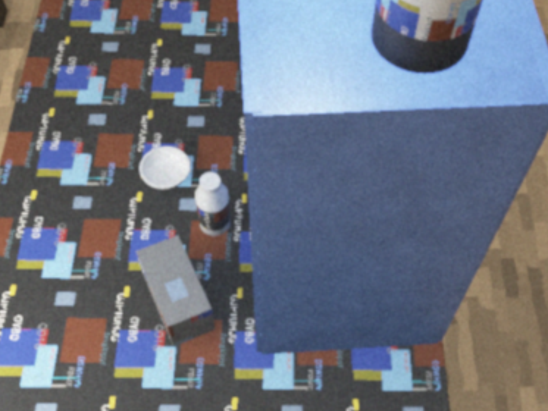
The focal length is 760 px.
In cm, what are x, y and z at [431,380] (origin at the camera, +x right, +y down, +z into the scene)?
(22.5, 25.2, 107.2)

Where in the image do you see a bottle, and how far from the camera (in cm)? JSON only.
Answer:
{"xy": [212, 204], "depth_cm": 112.5}

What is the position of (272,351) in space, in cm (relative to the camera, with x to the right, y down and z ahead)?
(-0.2, 21.1, 108.6)

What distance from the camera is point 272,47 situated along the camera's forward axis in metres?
0.667

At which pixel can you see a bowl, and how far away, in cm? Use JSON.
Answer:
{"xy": [165, 168], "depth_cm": 126.2}

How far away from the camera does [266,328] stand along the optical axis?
3.316ft

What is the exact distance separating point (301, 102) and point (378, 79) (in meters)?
0.071

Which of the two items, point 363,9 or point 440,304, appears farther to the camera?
point 440,304

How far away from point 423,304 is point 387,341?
12.7cm

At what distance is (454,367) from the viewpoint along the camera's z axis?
1.709 metres

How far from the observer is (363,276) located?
0.896m

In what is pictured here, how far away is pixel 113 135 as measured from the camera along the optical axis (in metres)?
1.302

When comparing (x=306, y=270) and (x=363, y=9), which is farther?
(x=306, y=270)

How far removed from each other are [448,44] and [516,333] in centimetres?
128.1

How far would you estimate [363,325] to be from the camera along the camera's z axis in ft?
3.358

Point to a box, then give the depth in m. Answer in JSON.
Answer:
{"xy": [177, 291], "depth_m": 1.064}

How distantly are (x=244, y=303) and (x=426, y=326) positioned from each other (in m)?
0.274

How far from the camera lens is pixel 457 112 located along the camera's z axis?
63.8 cm

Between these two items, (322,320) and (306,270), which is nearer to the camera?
(306,270)

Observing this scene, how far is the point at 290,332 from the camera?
1.029m
